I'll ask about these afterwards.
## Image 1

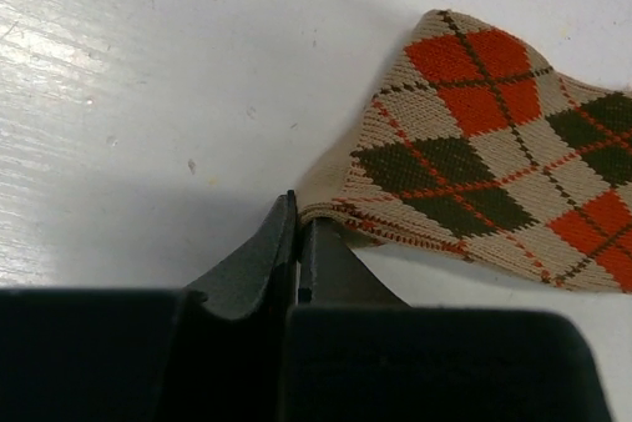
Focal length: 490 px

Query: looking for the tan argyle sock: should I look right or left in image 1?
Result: right
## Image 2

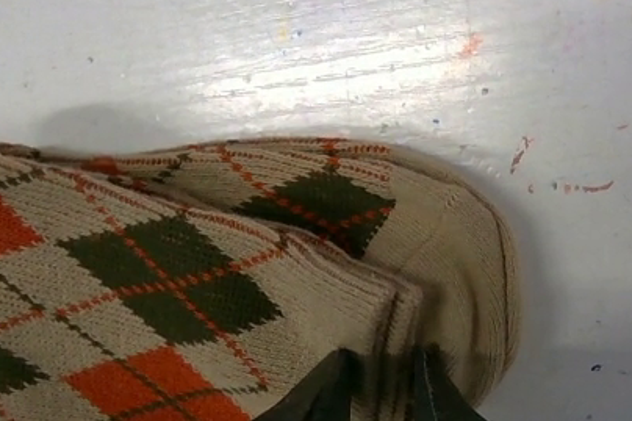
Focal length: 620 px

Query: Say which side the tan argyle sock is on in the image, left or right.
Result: left
